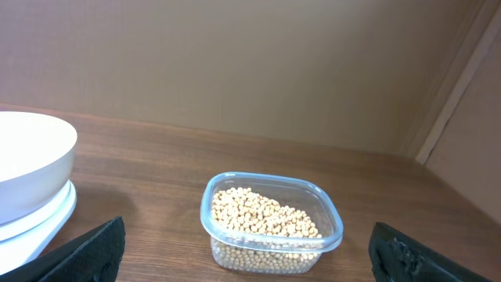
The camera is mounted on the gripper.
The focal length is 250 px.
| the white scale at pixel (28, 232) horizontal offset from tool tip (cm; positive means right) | -22.7 |
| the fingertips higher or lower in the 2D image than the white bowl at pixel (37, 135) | lower |
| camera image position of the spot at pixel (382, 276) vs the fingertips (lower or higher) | lower |
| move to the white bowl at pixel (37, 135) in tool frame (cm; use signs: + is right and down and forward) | (-27.5, 5.9, 22.5) |
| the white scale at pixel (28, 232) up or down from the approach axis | down |
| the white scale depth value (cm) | 25.9 |
